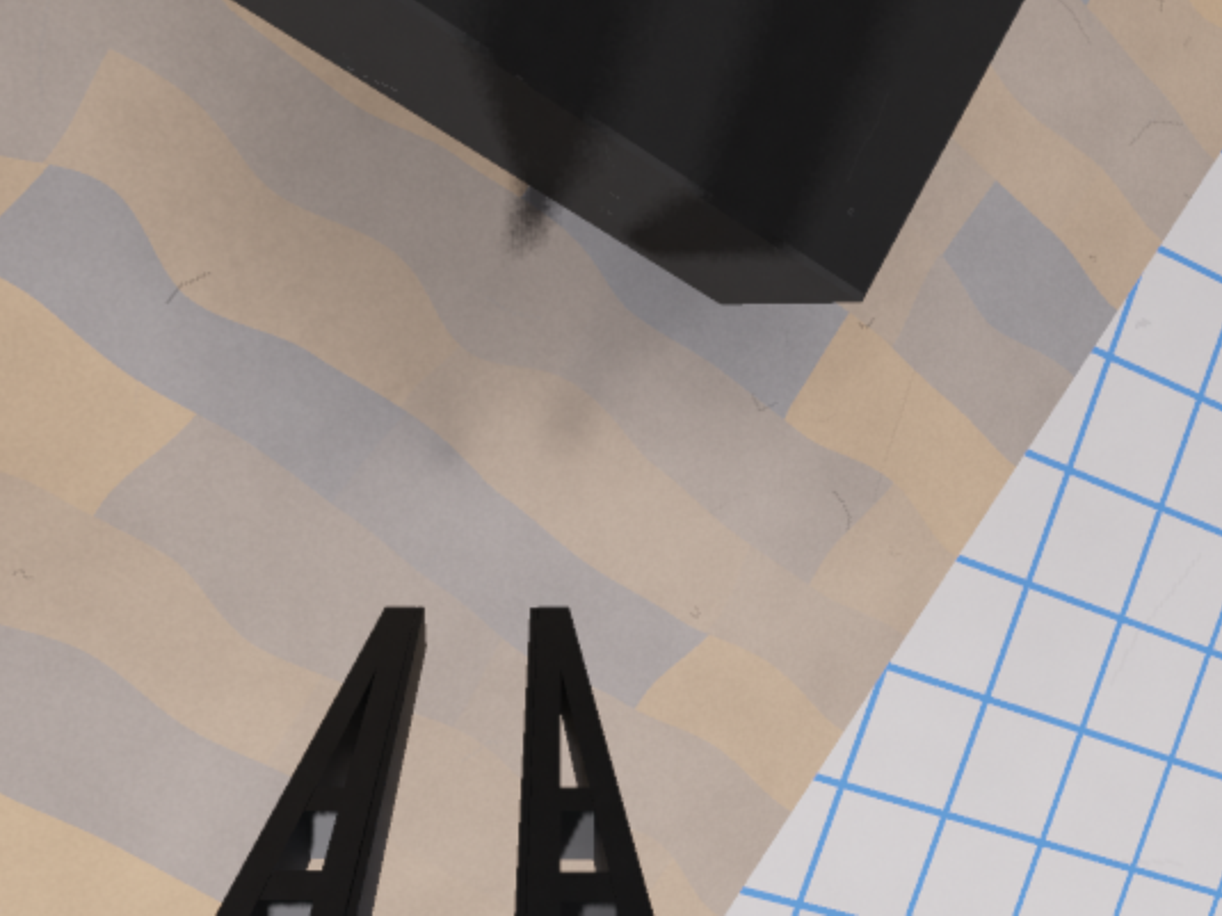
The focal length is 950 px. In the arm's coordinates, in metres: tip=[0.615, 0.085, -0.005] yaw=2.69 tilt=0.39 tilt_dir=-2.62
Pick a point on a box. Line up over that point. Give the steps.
Box: pixel (647, 3)
Where the gripper would land: (449, 562)
Gap right in the picture ≈ 0.017 m
Gap up in the picture ≈ 0.073 m
Picture right, in the arm's axes = (cos(yaw), sin(yaw)) = (cos(2.69), sin(2.69)) = (-0.900, 0.436)
Picture up, in the arm's axes = (-sin(yaw), cos(yaw)) = (-0.436, -0.900)
Move = gap right × picture right + gap up × picture up = 0.017 × (-0.900, 0.436) + 0.073 × (-0.436, -0.900) = (-0.047, -0.058) m
Target = tip + move = (0.615, 0.085) + (-0.047, -0.058) = (0.568, 0.027) m
Length of the move = √((-0.047)² + (-0.058)²) = 0.075 m
Lined up to begin with (within 0.02 m)? 0.075 ≥ 0.02, so no
